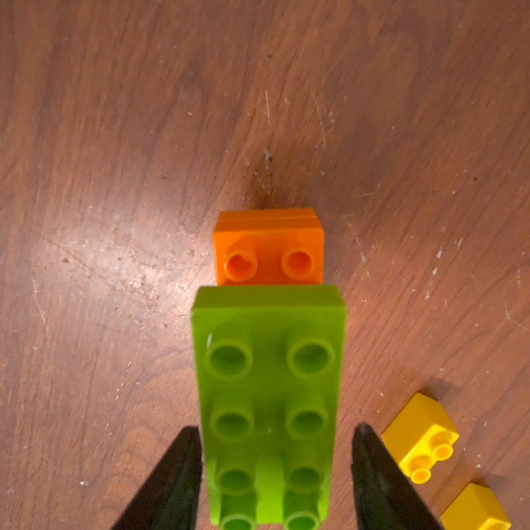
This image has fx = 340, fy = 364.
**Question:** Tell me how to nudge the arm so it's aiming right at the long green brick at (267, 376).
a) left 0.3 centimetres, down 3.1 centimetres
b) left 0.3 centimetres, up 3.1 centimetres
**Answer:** b)

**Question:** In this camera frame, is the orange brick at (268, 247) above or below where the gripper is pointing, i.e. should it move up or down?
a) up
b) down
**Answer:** a)

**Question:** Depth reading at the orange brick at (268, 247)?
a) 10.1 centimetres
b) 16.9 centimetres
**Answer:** a)

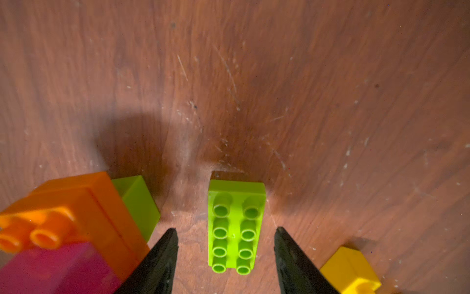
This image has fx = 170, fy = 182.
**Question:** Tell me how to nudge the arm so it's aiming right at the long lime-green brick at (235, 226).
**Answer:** right 0.4 centimetres, up 0.5 centimetres

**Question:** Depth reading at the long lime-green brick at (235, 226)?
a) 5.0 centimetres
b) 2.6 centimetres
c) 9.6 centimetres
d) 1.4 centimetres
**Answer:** c)

